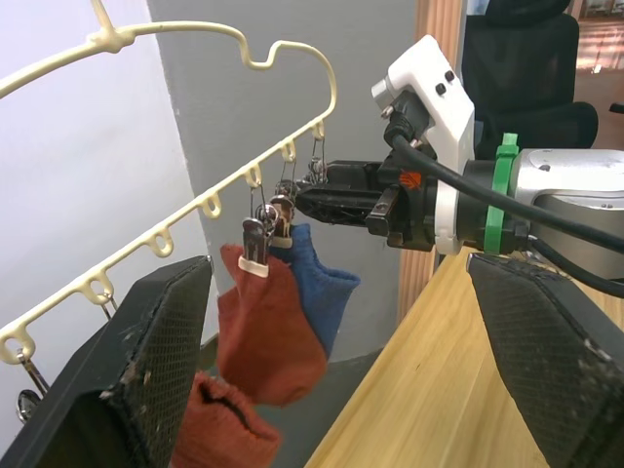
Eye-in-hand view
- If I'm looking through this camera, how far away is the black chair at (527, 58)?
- about 93.1 centimeters
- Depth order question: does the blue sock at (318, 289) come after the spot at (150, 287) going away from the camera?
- yep
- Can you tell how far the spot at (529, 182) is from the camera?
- about 17.3 centimeters
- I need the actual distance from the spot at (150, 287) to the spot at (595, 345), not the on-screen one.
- about 8.0 centimeters
